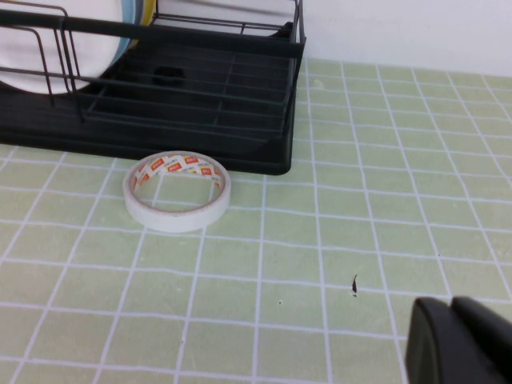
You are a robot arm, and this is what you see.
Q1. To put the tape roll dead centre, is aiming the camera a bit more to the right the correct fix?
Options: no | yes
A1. no

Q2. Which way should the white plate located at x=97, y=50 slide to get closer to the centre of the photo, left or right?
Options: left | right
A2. right

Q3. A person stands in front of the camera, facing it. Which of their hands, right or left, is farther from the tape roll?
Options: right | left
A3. left

